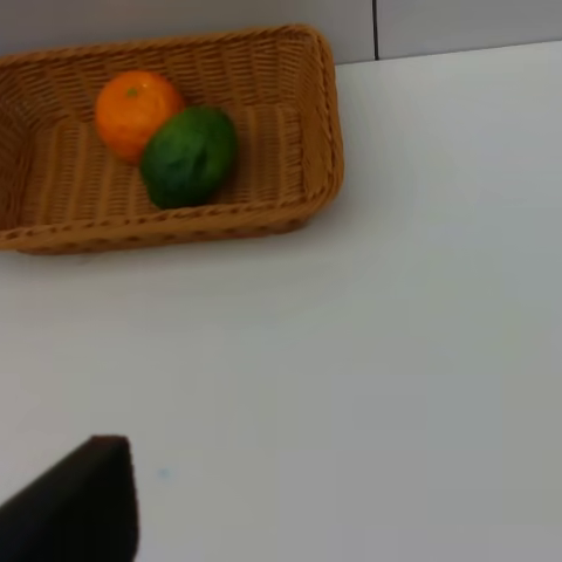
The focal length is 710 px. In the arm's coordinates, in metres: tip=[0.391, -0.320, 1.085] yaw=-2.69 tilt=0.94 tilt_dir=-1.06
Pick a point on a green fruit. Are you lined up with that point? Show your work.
Green fruit: pixel (186, 160)
Where the gripper would land if it went straight down: below the picture
Gap right in the picture ≈ -0.137 m
Gap up in the picture ≈ 0.314 m
Picture right, in the arm's axes = (cos(yaw), sin(yaw)) = (cos(-2.69), sin(-2.69)) = (-0.900, -0.436)
Picture up, in the arm's axes = (-sin(yaw), cos(yaw)) = (0.436, -0.900)
Move = gap right · picture right + gap up · picture up = -0.137 · (-0.900, -0.436) + 0.314 · (0.436, -0.900) = (0.260, -0.223) m
New position = tip + move = (0.391, -0.320) + (0.260, -0.223) = (0.651, -0.543) m
Length of the move = √(0.260² + (-0.223)²) = 0.343 m
Lined up (within 0.02 m)? 0.343 ≥ 0.02, so no
